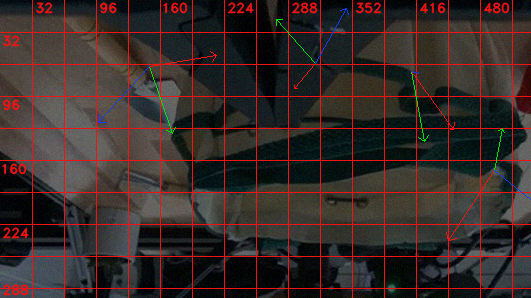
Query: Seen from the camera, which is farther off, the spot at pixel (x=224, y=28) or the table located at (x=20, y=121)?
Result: The table located at (x=20, y=121)
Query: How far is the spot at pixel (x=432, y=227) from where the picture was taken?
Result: 28 centimeters
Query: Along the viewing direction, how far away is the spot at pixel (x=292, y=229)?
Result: 30 centimeters
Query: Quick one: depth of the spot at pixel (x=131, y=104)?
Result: 43 centimeters
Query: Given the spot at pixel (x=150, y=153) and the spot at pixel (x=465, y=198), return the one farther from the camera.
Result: The spot at pixel (x=150, y=153)
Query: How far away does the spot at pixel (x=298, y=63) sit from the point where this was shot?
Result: 7 centimeters
